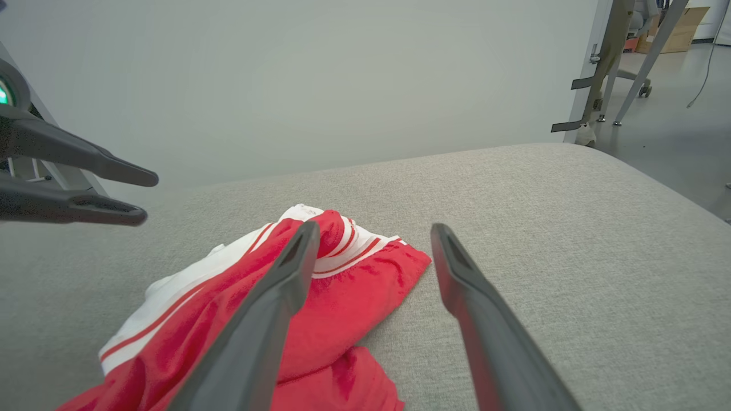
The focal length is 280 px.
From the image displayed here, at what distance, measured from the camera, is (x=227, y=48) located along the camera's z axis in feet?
1.750

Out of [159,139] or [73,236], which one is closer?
[73,236]

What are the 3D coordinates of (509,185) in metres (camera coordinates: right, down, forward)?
(0.168, -0.022, 0.321)

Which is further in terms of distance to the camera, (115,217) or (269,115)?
(269,115)

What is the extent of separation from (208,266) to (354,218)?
145 millimetres

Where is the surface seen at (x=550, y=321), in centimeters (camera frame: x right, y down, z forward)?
(12.2, 7.7, 18.0)

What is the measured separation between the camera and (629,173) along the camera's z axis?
0.330 metres

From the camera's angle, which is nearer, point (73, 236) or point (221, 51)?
point (73, 236)

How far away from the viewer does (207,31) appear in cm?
51.5

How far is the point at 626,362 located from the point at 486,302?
0.532ft

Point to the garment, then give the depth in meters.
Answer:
(353,285), 0.199 meters

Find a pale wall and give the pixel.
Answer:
[286,68]

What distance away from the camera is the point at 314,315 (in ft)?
0.544

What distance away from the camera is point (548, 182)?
318 millimetres

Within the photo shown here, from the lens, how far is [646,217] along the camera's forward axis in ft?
0.837

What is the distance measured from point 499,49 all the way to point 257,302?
640 mm

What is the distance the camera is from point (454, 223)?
271 millimetres

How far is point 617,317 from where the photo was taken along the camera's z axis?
178 millimetres

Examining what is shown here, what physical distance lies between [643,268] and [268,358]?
0.277 meters
